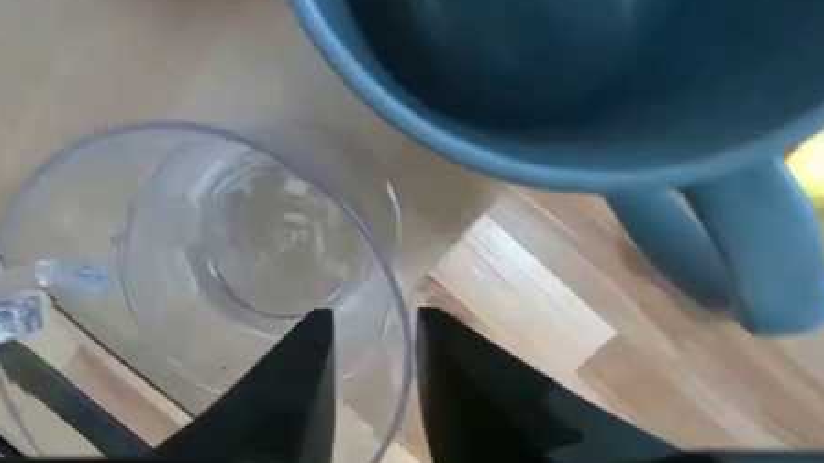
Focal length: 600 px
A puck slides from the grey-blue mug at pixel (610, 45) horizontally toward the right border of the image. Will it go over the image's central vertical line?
no
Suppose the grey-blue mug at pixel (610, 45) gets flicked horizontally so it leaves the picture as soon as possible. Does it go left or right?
right
